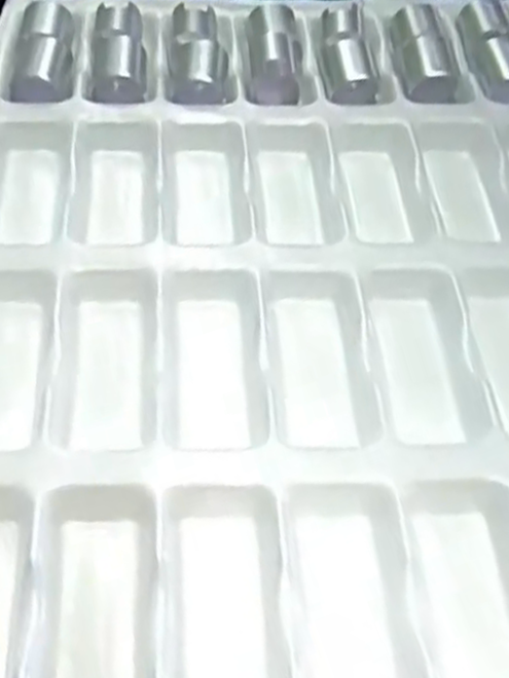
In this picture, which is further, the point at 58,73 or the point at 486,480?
the point at 58,73

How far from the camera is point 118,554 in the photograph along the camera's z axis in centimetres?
28.7

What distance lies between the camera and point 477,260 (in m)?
0.372

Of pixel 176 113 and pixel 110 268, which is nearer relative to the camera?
pixel 110 268

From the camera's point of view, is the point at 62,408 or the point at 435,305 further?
the point at 435,305

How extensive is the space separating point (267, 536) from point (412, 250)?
0.513 feet

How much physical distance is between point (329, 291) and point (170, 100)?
151mm

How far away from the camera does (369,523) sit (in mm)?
297

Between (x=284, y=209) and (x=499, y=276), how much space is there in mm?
110

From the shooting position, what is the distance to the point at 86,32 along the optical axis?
463 millimetres

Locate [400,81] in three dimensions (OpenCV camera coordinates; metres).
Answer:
(0.080, -0.142, 0.452)

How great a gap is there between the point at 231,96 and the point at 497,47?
0.152 metres

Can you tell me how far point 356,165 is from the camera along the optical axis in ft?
1.434

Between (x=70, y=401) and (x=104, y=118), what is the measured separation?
17.9 centimetres

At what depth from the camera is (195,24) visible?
0.454m

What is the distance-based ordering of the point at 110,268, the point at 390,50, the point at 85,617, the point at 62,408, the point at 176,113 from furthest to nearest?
the point at 390,50, the point at 176,113, the point at 110,268, the point at 62,408, the point at 85,617

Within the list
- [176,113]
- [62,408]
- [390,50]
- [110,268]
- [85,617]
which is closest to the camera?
[85,617]

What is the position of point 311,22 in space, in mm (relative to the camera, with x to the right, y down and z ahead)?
(33, -188, 485)

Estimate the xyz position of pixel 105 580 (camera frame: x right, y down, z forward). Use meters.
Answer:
(-0.055, 0.090, 0.281)

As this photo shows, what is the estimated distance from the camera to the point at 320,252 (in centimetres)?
36.6

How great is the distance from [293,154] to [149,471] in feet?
0.710

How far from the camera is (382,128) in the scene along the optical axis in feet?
1.415

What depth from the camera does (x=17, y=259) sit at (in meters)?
0.351
